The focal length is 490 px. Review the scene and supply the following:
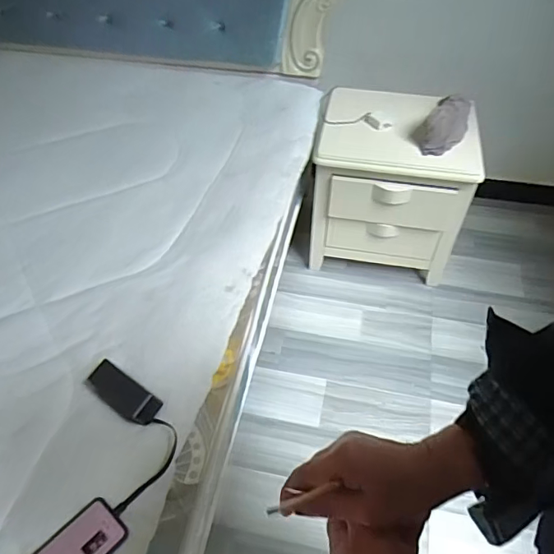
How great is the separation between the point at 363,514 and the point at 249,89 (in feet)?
4.523

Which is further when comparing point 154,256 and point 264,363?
point 264,363

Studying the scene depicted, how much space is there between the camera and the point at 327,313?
1.590m

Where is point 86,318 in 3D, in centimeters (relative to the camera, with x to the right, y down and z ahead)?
(-37.6, 8.2, 97.0)

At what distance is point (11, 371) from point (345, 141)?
983mm

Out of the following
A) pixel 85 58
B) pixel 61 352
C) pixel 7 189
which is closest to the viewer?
pixel 61 352

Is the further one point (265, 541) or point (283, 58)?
point (283, 58)

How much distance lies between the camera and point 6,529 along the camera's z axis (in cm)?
72.1

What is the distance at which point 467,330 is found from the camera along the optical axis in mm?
1549

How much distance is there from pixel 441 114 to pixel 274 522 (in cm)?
114.5

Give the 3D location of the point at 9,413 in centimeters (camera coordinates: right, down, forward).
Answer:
(-46.2, 23.6, 84.7)

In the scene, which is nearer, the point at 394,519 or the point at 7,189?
the point at 394,519

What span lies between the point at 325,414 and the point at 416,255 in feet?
1.969

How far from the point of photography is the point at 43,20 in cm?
156.3

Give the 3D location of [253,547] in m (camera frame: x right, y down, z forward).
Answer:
(-0.053, 0.610, 1.107)

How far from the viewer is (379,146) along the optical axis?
53.07 inches

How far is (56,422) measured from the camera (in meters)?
0.834

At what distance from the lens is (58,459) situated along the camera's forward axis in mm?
798

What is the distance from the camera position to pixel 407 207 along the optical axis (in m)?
1.424

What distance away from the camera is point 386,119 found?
141.0 centimetres

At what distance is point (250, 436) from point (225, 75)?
1.088 metres

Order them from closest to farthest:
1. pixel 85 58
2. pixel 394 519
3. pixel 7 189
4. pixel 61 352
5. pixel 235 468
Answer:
pixel 394 519 → pixel 61 352 → pixel 235 468 → pixel 7 189 → pixel 85 58

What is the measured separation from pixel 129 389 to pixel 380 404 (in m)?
0.797
